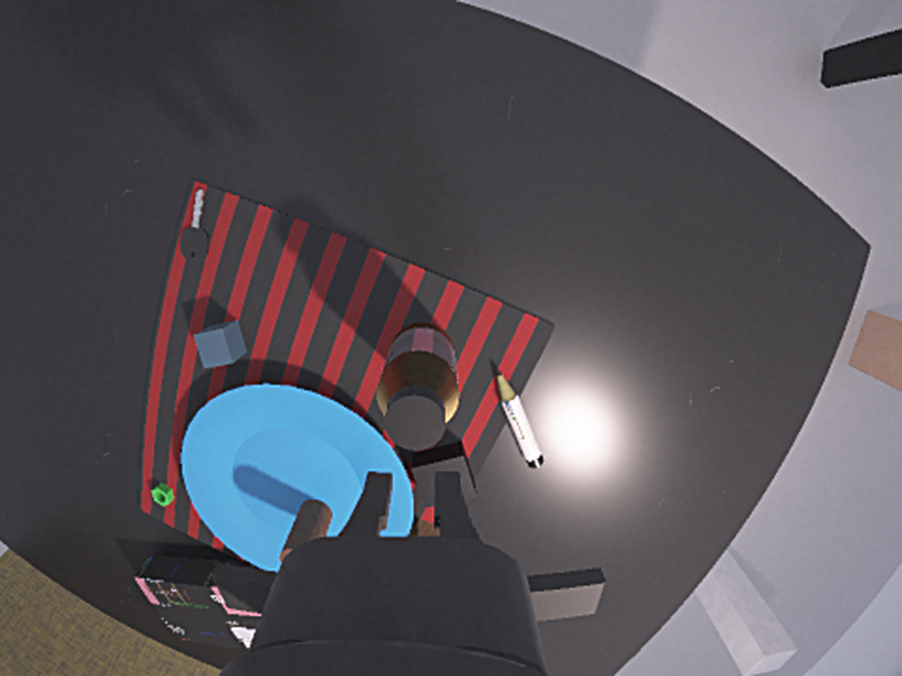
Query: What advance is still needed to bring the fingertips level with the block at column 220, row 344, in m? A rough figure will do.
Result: 0.14
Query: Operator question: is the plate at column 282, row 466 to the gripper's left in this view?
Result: yes
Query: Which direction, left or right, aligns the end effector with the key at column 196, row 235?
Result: left
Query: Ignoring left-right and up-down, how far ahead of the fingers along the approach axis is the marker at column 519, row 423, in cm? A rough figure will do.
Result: 15
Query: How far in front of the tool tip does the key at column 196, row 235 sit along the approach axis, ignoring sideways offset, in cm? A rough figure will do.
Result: 16
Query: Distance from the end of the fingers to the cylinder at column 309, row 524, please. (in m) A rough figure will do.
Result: 0.21
